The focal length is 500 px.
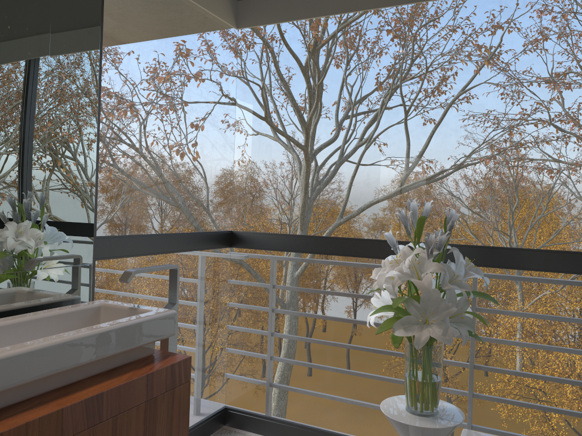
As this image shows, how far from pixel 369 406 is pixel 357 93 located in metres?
11.5

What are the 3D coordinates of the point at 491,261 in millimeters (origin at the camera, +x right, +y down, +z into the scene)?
(875, 214, 2195)

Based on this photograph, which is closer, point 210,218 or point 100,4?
point 100,4

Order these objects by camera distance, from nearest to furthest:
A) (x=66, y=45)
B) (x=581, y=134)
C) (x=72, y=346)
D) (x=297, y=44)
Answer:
(x=72, y=346) → (x=66, y=45) → (x=297, y=44) → (x=581, y=134)

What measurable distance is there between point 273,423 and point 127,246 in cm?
128

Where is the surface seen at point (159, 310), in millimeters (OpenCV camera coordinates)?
(-445, 329, 1703)

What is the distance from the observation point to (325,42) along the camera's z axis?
14.9 m

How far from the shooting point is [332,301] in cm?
467

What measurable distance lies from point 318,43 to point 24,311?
16.0 meters

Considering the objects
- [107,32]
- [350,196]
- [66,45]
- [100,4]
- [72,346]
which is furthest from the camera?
[107,32]

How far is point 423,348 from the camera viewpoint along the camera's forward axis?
5.95 feet

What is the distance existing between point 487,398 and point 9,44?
529cm

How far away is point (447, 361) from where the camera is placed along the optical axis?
5661mm

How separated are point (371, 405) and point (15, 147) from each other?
17.9 feet

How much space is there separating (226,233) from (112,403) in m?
1.42

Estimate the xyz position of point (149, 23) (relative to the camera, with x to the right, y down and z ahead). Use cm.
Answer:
(-208, -278, 740)

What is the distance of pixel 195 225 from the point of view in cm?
1483

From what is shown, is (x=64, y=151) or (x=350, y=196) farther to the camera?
(x=350, y=196)

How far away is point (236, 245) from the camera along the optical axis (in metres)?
2.77

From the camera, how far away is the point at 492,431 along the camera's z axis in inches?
202

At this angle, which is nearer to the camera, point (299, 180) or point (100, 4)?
point (100, 4)

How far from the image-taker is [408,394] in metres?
1.85

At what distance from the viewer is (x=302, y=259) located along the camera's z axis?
23.9ft
